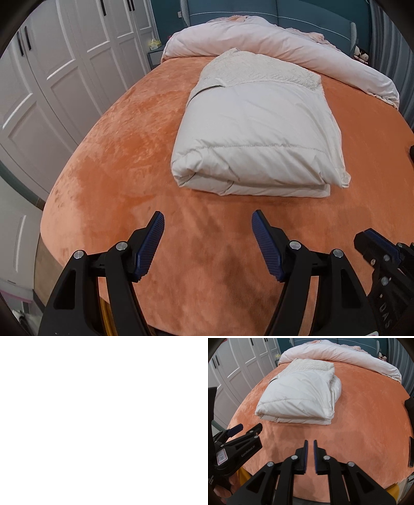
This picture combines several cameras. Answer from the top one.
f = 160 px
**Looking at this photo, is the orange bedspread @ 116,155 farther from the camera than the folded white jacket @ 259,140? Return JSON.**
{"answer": true}

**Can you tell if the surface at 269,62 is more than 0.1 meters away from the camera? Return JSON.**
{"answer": true}

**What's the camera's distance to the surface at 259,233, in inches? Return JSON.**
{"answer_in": 3.9}

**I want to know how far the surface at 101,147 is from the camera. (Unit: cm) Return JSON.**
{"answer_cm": 34.6}

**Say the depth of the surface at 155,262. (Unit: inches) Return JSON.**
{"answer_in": 7.5}

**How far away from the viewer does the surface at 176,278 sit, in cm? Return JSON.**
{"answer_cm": 17.5}

